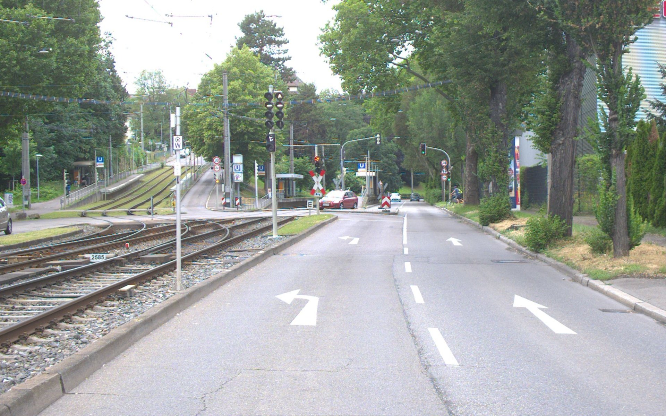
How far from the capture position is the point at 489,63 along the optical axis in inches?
1782

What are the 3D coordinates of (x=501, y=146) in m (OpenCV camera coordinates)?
(6.62, -2.21, 46.20)

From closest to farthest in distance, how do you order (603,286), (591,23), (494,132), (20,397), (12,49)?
(20,397)
(603,286)
(591,23)
(494,132)
(12,49)

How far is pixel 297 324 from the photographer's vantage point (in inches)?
551

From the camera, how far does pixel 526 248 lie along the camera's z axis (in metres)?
32.4

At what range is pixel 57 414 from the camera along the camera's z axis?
26.5 feet

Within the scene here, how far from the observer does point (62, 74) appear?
248 feet

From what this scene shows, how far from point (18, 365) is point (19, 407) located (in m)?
3.42

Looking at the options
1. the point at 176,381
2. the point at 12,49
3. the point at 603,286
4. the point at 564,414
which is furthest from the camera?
the point at 12,49

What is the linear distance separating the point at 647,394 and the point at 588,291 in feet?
35.1

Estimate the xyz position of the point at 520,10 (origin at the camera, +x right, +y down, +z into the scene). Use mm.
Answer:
(4582, -4632, 28656)

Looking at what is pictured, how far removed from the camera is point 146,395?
29.2 ft

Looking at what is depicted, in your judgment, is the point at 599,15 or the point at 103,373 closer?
the point at 103,373

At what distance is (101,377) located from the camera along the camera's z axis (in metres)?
9.58

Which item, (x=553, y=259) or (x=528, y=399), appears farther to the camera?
(x=553, y=259)

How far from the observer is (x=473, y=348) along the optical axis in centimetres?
1215

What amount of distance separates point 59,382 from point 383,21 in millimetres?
58928

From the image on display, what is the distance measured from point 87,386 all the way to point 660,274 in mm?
12997

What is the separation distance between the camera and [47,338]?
41.6 feet

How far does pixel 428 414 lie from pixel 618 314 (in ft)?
28.5

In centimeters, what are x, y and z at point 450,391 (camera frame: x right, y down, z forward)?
(94, 147, 933)

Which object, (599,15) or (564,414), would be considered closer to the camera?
(564,414)

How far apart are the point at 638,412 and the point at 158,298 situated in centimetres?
945
